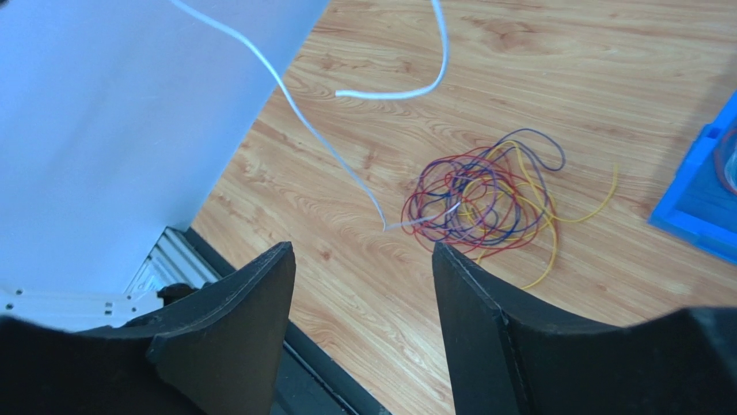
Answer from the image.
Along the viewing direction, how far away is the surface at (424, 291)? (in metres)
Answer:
0.502 m
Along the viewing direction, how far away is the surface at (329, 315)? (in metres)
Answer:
0.558 m
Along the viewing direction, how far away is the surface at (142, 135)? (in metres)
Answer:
0.703 m
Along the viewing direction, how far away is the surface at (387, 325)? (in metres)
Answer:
0.510 m
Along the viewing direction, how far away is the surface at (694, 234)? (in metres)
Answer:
0.342 m
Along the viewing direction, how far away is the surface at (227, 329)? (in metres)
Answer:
0.078 m
